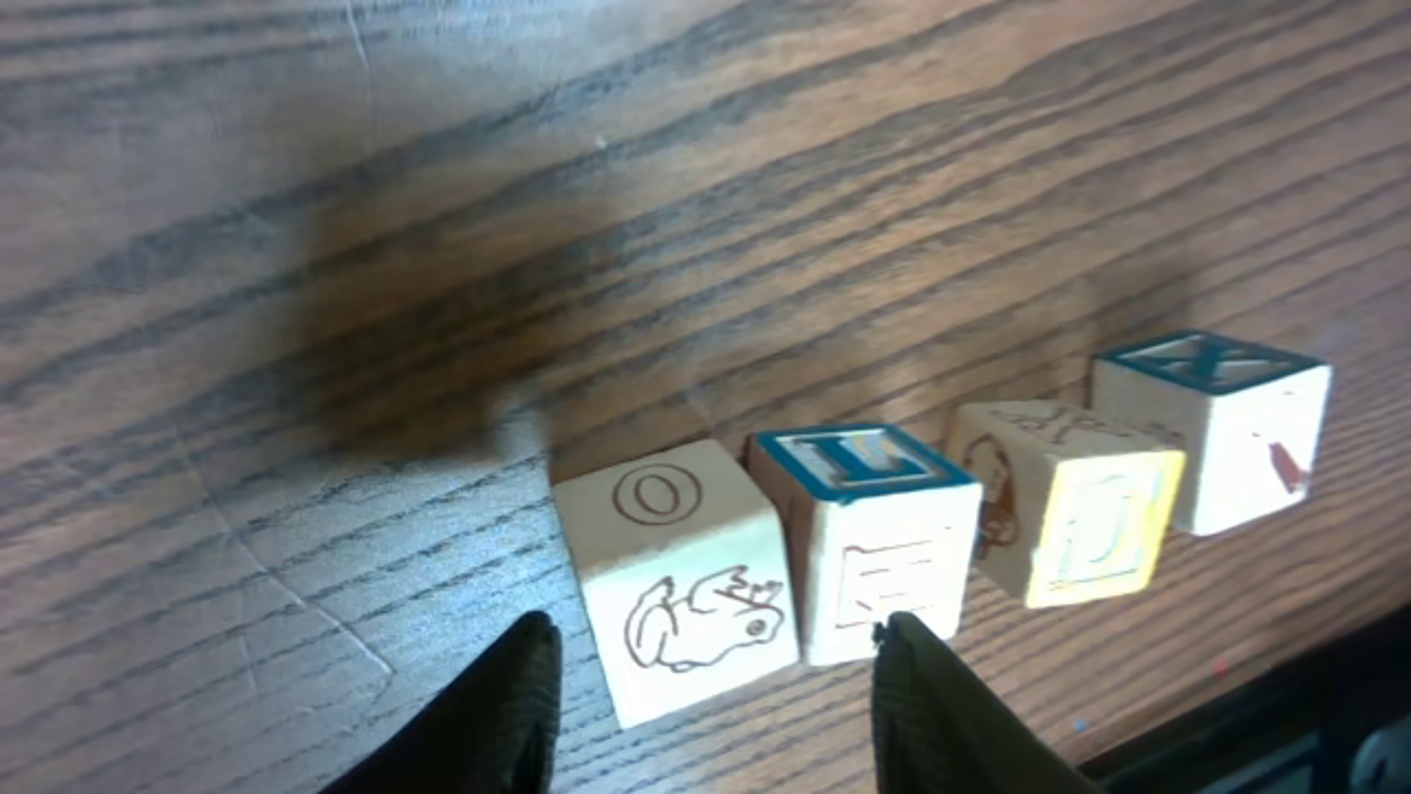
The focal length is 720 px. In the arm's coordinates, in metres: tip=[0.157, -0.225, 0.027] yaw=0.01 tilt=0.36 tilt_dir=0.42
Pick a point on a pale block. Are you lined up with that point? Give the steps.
Pale block: at (874, 497)
Going straight down, the gripper lands at: (679, 611)
Gap right in the picture ≈ 0.032 m
Gap up in the picture ≈ 0.014 m
Picture right, in the arm's axes = (cos(yaw), sin(yaw)) = (cos(0.01), sin(0.01)) = (1.000, 0.010)
Picture up, in the arm's axes = (-sin(yaw), cos(yaw)) = (-0.010, 1.000)
Move = gap right × picture right + gap up × picture up = 0.032 × (1.000, 0.010) + 0.014 × (-0.010, 1.000) = (0.032, 0.014) m
Goal = tip + move = (0.157, -0.225) + (0.032, 0.014) = (0.189, -0.211) m
Distance to move = √(0.032² + 0.014²) = 0.035 m
Lined up (within 0.02 m)? 0.035 ≥ 0.02, so no
